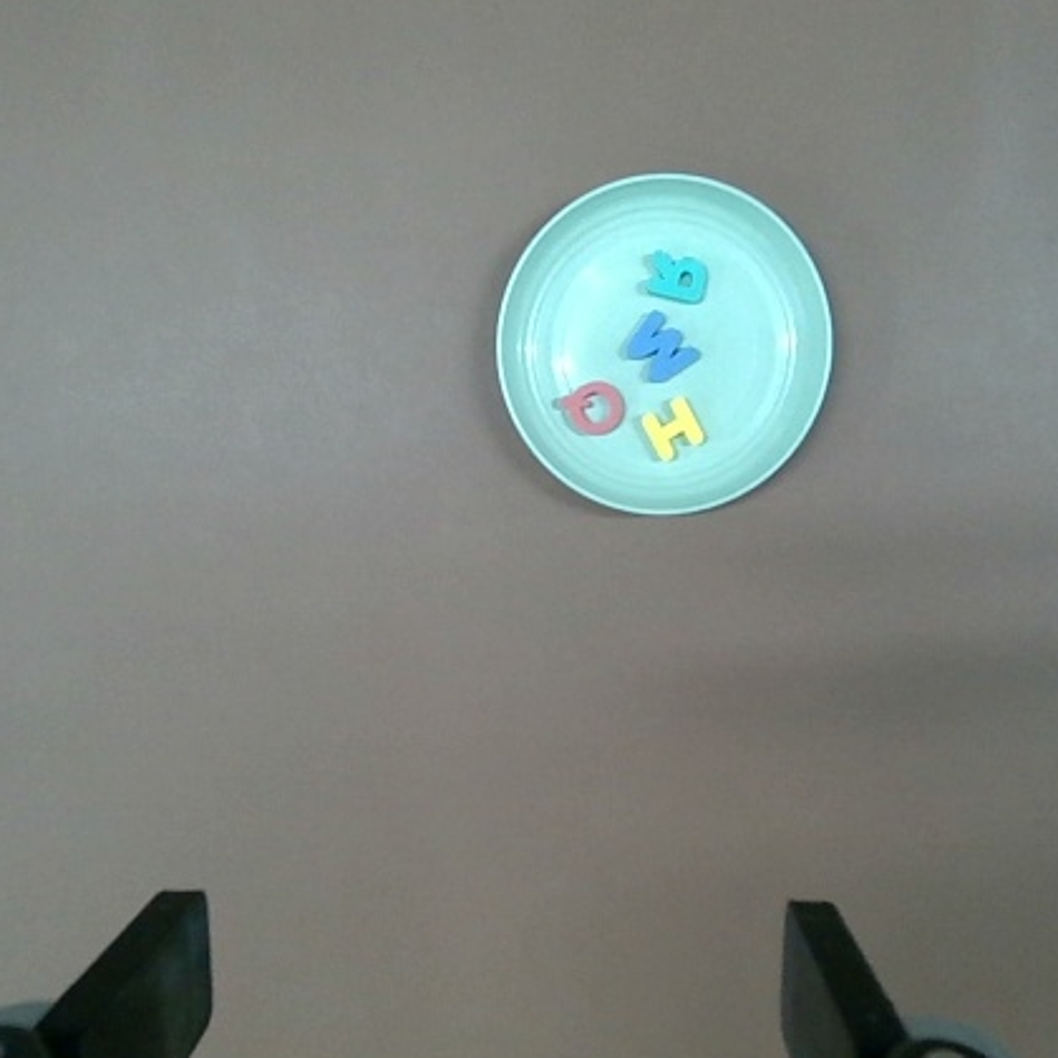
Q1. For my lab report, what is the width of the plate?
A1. About 19.9cm.

